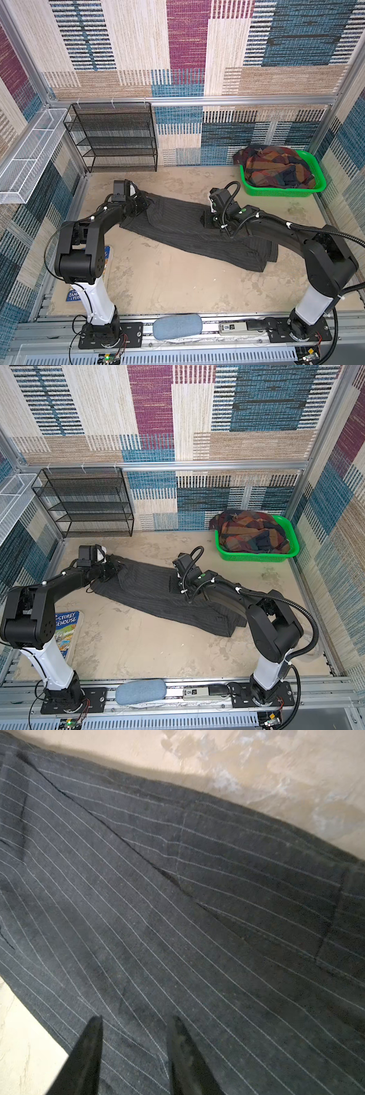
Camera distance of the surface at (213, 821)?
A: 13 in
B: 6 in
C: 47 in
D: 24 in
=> B
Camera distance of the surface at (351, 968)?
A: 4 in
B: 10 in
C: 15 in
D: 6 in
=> D
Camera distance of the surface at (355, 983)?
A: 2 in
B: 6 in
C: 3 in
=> B
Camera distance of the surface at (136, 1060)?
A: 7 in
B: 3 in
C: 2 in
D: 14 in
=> A
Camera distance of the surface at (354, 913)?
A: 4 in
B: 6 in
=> B
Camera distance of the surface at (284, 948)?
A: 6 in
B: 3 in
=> A
